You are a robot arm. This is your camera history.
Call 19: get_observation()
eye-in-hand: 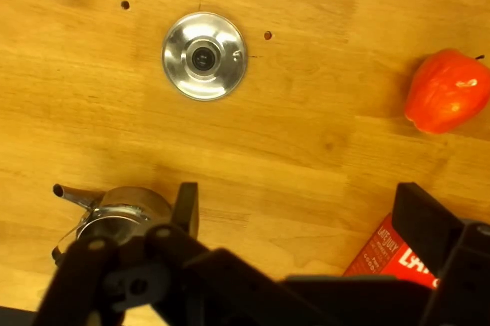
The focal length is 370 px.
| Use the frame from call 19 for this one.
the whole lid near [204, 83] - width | 0.093 m. |
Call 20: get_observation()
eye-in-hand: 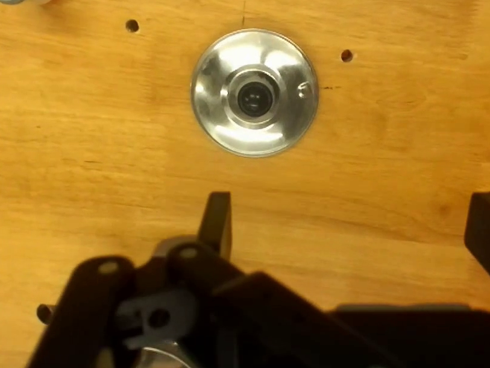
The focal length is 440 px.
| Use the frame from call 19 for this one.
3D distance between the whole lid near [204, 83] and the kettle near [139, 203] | 0.157 m. |
